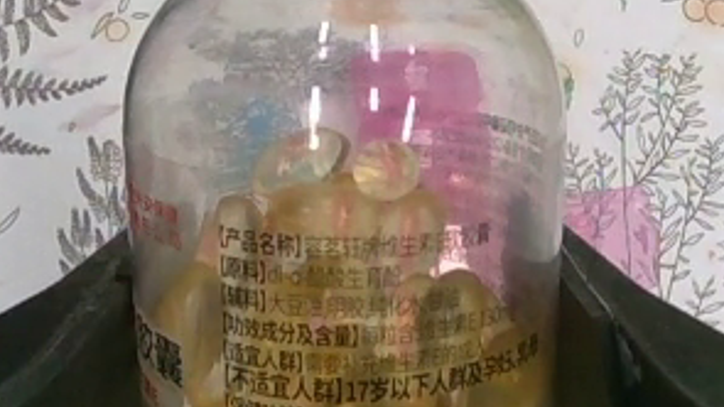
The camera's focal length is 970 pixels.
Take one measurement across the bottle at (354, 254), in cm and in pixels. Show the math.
Physical size: about 4.7 cm
Edges: (136, 254), (555, 254)
Size in the image = 555 - 136 = 419 px
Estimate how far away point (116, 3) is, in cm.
30.5
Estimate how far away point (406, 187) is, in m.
0.097
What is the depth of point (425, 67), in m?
0.098
